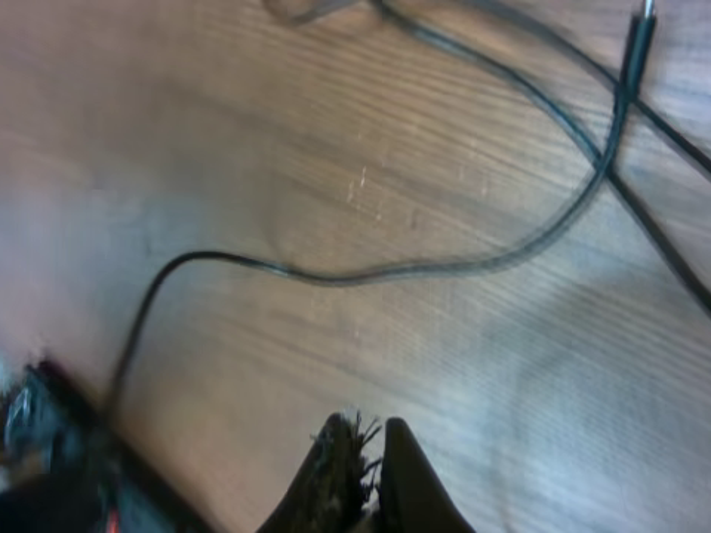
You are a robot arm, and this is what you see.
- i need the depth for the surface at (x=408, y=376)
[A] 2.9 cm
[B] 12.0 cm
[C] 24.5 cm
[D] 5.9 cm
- C
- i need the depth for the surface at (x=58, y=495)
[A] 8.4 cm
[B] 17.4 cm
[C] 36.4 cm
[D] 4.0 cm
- C
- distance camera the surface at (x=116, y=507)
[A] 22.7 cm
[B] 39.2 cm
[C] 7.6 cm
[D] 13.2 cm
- B
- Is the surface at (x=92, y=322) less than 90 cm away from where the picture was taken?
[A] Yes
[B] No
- A
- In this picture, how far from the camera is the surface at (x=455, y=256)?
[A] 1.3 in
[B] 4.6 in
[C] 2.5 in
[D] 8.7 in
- D
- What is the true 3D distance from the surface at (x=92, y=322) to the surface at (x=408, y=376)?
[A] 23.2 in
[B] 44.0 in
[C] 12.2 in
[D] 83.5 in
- C
